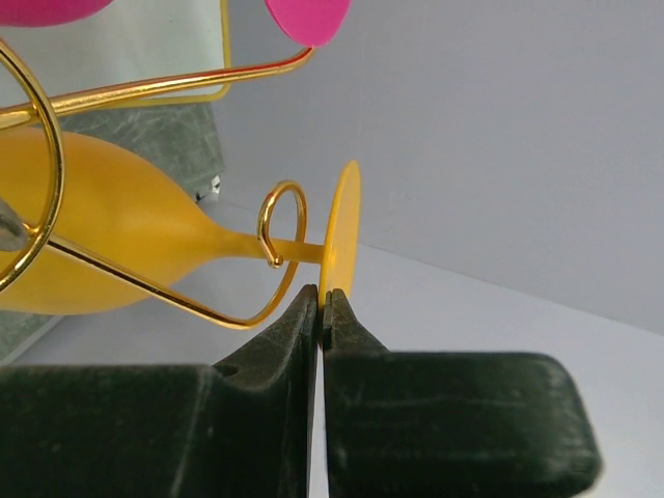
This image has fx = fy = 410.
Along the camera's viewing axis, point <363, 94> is 46.6 cm out.
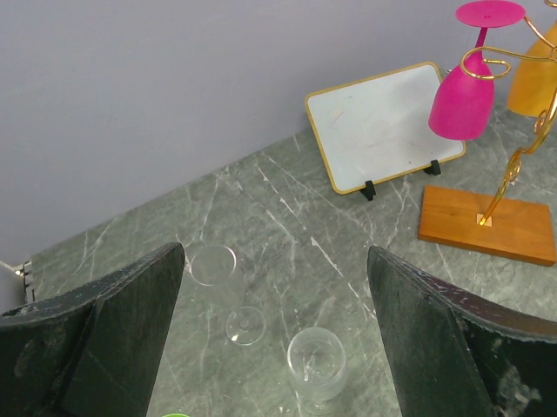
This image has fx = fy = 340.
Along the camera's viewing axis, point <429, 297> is 9.1 cm out.
